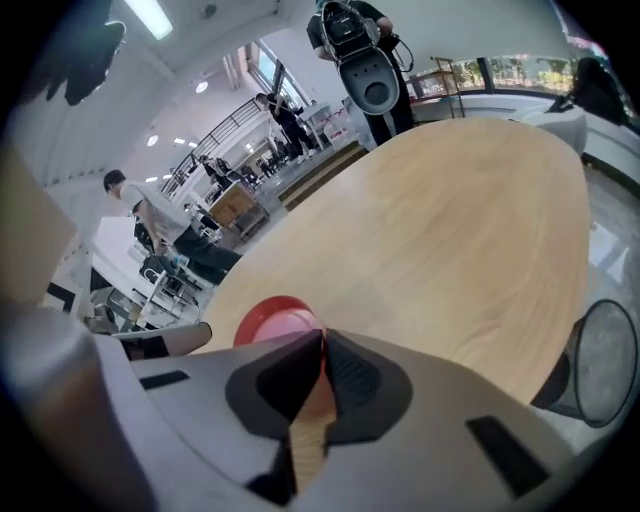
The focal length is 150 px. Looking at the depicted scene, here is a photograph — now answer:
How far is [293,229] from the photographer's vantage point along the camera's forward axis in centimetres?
31.1

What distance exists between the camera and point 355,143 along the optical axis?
77.22 inches

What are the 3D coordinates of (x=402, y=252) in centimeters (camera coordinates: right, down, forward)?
(7.7, -0.3, 13.8)

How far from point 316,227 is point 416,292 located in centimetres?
19.4

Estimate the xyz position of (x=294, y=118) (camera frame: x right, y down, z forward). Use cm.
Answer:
(-51.6, -240.9, 206.0)

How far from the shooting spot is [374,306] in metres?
0.122

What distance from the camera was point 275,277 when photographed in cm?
23.6

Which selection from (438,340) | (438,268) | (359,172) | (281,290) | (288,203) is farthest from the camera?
(288,203)

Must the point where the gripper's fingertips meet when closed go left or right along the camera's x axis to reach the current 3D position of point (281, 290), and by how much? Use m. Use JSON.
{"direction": "left", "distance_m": 0.053}

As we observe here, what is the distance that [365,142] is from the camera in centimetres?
166.2

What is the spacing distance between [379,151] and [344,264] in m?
0.369

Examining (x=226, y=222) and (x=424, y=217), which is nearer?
(x=424, y=217)

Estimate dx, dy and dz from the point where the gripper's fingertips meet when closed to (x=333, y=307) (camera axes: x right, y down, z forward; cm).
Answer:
(1.7, -0.1, 3.7)

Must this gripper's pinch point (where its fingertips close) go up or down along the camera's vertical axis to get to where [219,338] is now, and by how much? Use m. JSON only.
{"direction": "down", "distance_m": 0.099}

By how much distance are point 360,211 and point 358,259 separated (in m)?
0.091

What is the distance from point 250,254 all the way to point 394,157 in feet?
1.383

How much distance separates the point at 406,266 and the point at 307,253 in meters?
0.142

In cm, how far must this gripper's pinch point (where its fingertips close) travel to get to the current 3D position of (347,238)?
12.4

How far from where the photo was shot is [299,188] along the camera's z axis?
202.6cm

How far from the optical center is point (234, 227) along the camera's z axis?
2.099 metres

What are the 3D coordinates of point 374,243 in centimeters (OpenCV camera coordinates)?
(5.8, -1.4, 16.6)

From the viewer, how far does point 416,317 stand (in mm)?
97

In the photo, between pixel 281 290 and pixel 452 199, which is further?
pixel 281 290

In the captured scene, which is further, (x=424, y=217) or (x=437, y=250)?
(x=424, y=217)

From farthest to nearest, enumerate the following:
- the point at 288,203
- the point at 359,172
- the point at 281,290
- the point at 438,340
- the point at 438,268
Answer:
the point at 288,203
the point at 359,172
the point at 281,290
the point at 438,268
the point at 438,340

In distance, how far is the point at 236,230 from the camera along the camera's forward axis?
2.115 m

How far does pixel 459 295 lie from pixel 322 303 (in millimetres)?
124
